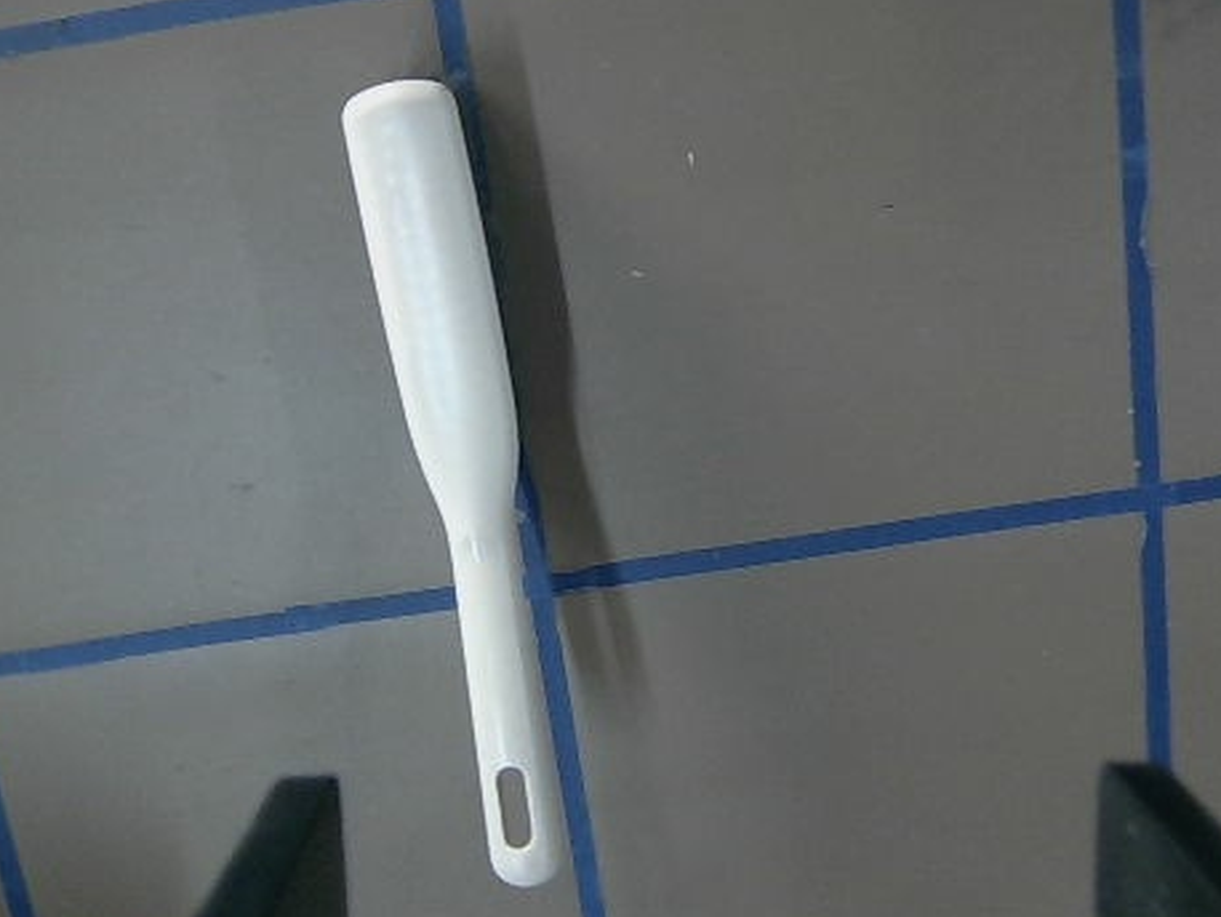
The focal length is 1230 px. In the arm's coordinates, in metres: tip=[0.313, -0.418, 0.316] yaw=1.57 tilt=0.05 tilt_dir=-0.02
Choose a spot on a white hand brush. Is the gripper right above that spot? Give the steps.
White hand brush: at (398, 123)
Where the gripper would land: (655, 378)
Offset right in the image ≈ -0.084 m
Offset up in the image ≈ 0.096 m
Image right, in the arm's axes = (cos(yaw), sin(yaw)) = (cos(1.57), sin(1.57)) = (0.001, 1.000)
Image up, in the arm's axes = (-sin(yaw), cos(yaw)) = (-1.000, 0.001)
Move = offset right × image right + offset up × image up = -0.084 × (0.001, 1.000) + 0.096 × (-1.000, 0.001) = (-0.096, -0.084) m
Target = tip + move = (0.313, -0.418) + (-0.096, -0.084) = (0.217, -0.502) m
Length of the move = √((-0.096)² + (-0.084)²) = 0.128 m
Lined up (within 0.02 m)? 0.128 ≥ 0.02, so no
